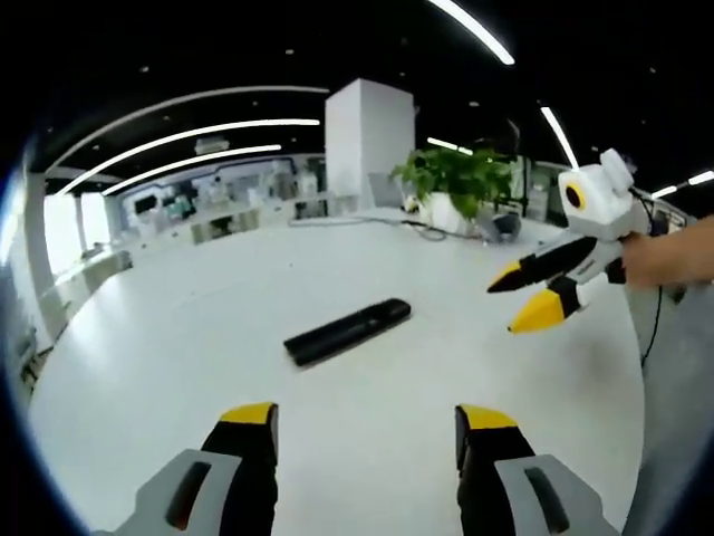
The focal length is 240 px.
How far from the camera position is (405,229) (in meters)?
0.768

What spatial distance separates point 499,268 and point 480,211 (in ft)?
0.879

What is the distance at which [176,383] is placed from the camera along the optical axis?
168mm

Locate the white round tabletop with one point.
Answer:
[156,369]

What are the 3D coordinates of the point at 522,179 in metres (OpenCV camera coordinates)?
(1.274, -0.893, 1.519)

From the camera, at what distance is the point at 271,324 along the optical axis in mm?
274

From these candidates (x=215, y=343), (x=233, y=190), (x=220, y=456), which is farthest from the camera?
(x=233, y=190)

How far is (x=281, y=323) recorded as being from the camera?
277mm

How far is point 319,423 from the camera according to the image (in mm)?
154

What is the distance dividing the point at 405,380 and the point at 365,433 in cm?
6.4

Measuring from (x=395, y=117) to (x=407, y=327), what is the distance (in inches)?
139.36

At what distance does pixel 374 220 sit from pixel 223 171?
158.55 inches

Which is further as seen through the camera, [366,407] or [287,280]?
[287,280]

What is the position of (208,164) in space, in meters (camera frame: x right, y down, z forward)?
(-3.018, -2.281, 3.231)

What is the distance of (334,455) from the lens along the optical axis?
130 millimetres

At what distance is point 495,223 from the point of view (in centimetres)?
62.2

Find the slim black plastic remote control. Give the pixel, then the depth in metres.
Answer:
(347,331), 0.245 metres

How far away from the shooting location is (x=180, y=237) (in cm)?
177.0

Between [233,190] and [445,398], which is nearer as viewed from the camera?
[445,398]
